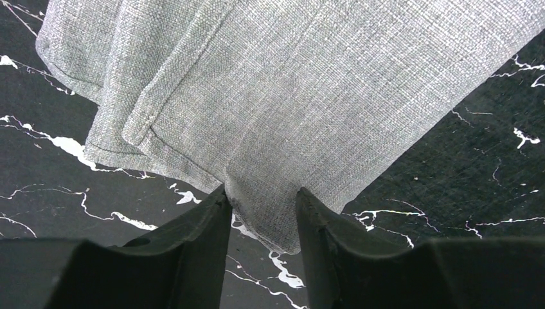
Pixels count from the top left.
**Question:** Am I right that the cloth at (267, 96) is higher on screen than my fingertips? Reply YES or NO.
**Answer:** YES

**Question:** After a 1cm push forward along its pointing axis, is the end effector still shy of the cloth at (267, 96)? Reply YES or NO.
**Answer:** YES

